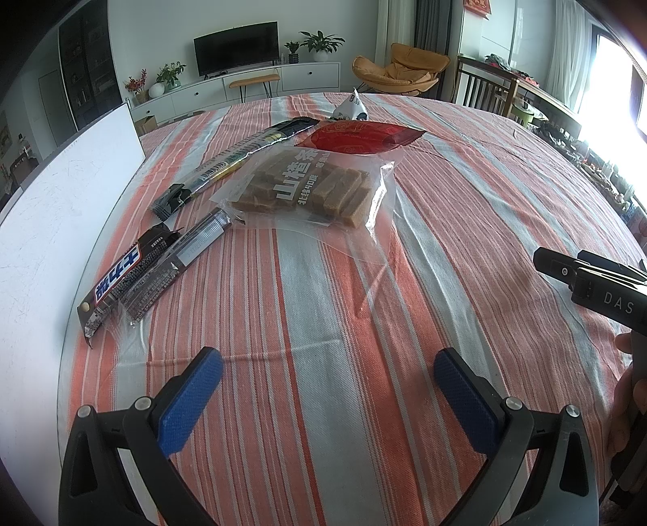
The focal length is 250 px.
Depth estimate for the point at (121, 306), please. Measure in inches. The point at (121, 306) sits about 5.0 inches away.
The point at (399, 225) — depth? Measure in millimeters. Somewhere near 169 millimeters.
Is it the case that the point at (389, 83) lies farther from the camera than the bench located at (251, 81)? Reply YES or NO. NO.
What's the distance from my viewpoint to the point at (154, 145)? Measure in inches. Close to 11.9 inches.
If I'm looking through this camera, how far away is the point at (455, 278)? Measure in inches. Depth: 5.6 inches.
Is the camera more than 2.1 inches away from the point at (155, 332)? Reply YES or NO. YES.
